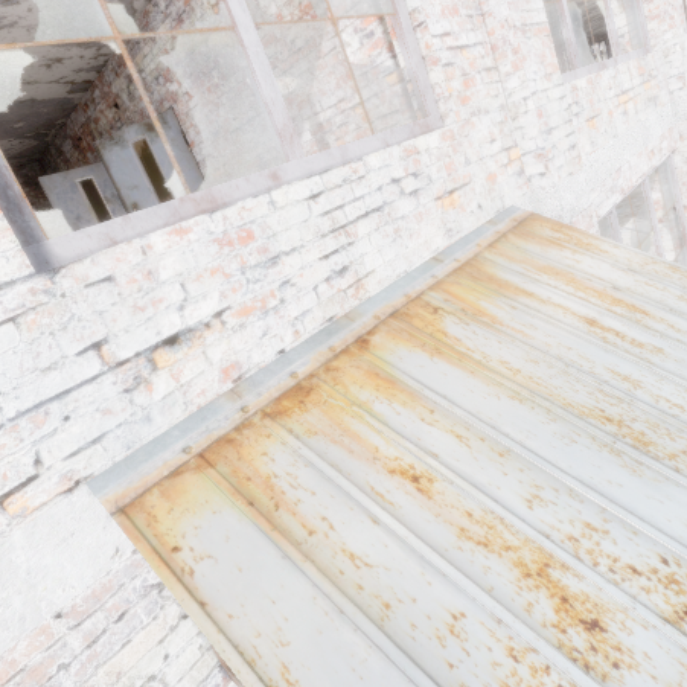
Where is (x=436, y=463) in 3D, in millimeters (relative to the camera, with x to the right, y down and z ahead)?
(345, 432, 1820)

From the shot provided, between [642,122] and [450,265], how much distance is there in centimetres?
445

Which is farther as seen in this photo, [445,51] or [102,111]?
[102,111]

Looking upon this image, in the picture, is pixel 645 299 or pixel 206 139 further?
pixel 206 139

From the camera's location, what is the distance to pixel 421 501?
67.2 inches

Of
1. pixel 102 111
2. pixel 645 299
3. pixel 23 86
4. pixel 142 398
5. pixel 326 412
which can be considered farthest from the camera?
pixel 102 111

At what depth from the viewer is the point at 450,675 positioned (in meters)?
1.34

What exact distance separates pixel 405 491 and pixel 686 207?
7.40 meters

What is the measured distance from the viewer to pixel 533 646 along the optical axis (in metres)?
1.39

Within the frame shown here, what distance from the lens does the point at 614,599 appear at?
1.48 m

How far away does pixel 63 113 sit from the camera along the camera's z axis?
314 inches

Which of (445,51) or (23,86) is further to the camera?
(23,86)

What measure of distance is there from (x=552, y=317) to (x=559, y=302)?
0.54ft

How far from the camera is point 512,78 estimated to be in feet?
11.0

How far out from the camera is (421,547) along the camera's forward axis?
1.59m

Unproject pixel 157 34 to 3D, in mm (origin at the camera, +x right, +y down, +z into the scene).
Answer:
(-2166, -3626, 5486)

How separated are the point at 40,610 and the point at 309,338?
1338mm

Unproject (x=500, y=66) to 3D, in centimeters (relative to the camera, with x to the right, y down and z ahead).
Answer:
(116, -205, 337)

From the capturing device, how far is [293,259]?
7.42ft

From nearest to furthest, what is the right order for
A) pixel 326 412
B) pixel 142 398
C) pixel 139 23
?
pixel 142 398, pixel 326 412, pixel 139 23

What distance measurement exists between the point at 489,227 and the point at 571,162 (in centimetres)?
120

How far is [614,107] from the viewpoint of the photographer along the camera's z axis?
487 centimetres

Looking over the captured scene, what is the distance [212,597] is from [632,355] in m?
2.04
